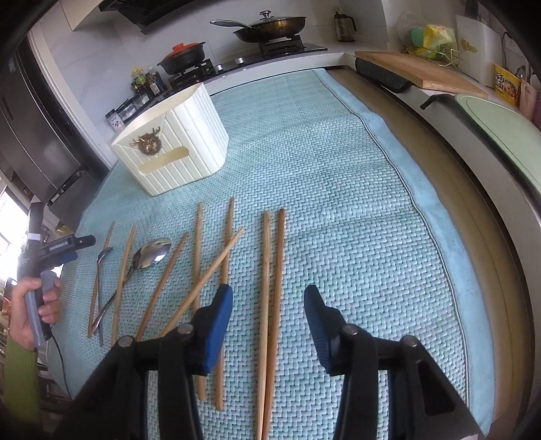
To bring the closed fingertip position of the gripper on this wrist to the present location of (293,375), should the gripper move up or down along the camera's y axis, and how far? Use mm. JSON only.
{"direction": "down", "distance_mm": 75}

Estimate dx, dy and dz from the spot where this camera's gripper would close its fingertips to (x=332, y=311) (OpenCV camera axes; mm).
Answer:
(28, -2, -43)

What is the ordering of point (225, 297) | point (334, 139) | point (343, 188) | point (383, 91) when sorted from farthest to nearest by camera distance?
point (383, 91) → point (334, 139) → point (343, 188) → point (225, 297)

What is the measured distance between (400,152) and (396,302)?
0.678ft

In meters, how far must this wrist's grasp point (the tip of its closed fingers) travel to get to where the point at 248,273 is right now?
0.073

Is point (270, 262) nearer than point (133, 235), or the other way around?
point (270, 262)

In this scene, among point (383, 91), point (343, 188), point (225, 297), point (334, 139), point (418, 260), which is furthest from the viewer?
point (383, 91)

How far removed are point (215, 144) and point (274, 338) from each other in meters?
0.272

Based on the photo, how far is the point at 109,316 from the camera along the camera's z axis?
218 millimetres

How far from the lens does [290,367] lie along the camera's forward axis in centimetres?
14.2

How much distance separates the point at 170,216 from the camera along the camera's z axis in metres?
0.280

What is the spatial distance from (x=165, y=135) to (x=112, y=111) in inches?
31.68

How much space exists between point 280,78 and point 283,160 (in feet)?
1.459

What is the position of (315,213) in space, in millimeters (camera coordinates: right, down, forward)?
(51, -23, 217)

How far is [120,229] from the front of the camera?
320 mm

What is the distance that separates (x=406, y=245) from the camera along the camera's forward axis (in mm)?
167

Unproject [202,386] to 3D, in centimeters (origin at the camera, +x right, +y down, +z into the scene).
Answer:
(-5.9, 13.8, 14.4)

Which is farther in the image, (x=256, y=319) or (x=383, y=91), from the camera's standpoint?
(x=383, y=91)

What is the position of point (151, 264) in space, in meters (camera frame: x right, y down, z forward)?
(-0.151, 0.039, 0.239)

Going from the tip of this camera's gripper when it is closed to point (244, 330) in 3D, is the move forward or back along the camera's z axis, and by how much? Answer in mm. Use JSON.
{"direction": "forward", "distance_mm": 40}

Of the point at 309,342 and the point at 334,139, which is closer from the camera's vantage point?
the point at 309,342

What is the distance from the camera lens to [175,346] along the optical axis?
0.065m

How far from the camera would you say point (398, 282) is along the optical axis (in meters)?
0.152

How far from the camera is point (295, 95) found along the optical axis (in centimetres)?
41.8

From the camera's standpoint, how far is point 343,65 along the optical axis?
488 mm

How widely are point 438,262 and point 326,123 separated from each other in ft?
0.872

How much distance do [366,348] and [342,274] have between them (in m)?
0.116
